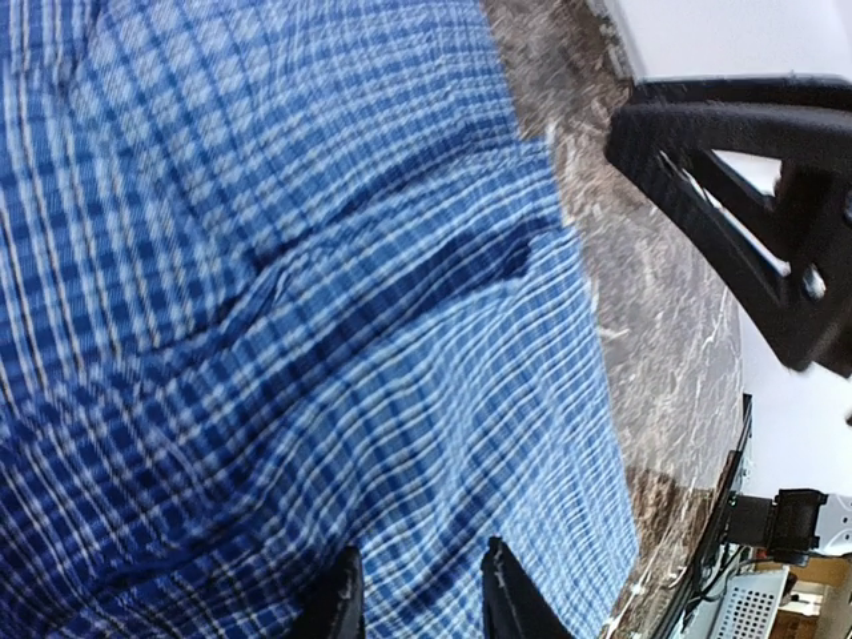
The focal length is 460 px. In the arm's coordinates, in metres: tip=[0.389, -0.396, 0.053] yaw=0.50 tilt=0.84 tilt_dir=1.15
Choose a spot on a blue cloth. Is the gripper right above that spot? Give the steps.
Blue cloth: at (297, 322)
Where the gripper would land: (390, 545)
Gap right in the image ~ -0.021 m
Gap up in the image ~ 0.054 m
Image right, in the arm's axes = (cos(yaw), sin(yaw)) = (cos(0.50), sin(0.50)) = (0.878, 0.479)
Image up, in the arm's axes = (-sin(yaw), cos(yaw)) = (-0.479, 0.878)
Move = gap right * image right + gap up * image up = -0.021 * (0.878, 0.479) + 0.054 * (-0.479, 0.878) = (-0.044, 0.037) m
New position = tip + move = (0.389, -0.396) + (-0.044, 0.037) = (0.345, -0.359) m
Length of the move = sqrt((-0.044)**2 + 0.037**2) = 0.057 m
Lined up (within 0.02 m)? 0.057 >= 0.02, so no
